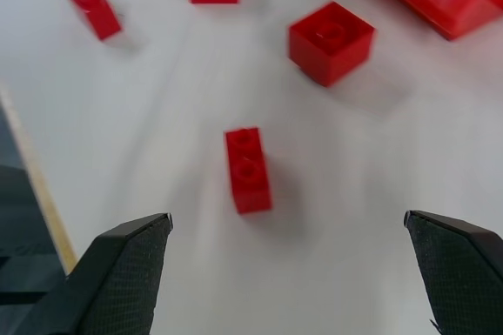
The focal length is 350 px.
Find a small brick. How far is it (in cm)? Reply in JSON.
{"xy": [248, 169], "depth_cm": 15.1}
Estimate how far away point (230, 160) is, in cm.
15.2
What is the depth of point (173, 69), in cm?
20.6
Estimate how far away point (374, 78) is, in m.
0.19
